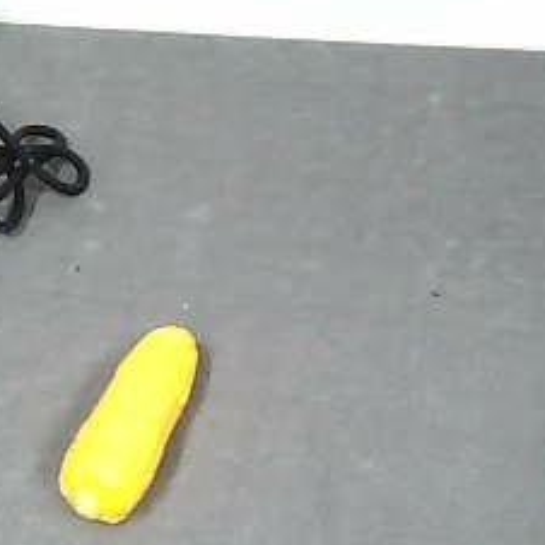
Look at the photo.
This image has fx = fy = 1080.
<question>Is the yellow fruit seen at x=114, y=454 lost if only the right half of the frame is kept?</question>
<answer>yes</answer>
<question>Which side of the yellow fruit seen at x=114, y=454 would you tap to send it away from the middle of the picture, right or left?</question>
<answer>right</answer>
